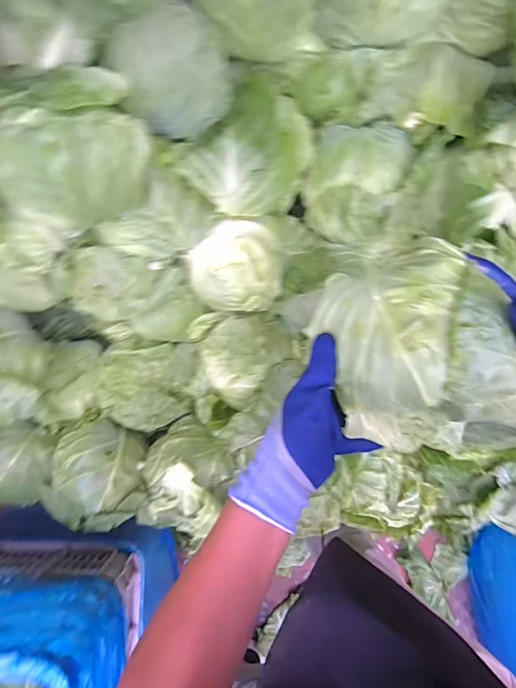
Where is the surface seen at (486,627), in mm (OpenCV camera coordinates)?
(590, 731, 1029)

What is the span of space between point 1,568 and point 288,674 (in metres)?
0.496

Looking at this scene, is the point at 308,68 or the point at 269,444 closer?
the point at 269,444

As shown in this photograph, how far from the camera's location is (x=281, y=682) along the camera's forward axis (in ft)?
1.913

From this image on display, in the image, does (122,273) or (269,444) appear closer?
(269,444)

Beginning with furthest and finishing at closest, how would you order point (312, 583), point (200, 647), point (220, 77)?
point (312, 583) → point (220, 77) → point (200, 647)

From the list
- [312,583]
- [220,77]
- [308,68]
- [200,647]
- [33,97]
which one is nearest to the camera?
[200,647]

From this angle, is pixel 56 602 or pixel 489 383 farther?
pixel 56 602

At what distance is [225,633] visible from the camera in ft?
0.995

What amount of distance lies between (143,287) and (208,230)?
127mm

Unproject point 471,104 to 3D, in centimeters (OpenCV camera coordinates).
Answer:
(30.5, -34.3, 57.0)

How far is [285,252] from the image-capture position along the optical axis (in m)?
0.636

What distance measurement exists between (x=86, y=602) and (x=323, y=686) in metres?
0.354

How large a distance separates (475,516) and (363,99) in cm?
69.0

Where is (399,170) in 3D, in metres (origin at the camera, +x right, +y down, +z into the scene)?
(0.202, -0.247, 0.569)

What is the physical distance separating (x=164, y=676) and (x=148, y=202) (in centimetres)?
48.5

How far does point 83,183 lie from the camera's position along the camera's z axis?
16.72 inches

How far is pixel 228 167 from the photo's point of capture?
1.822 ft

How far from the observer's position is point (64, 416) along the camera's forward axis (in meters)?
0.695

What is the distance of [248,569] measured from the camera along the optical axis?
0.314 meters

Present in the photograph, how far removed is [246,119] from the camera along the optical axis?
549mm

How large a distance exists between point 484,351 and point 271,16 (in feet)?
1.484

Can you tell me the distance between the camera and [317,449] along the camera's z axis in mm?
351
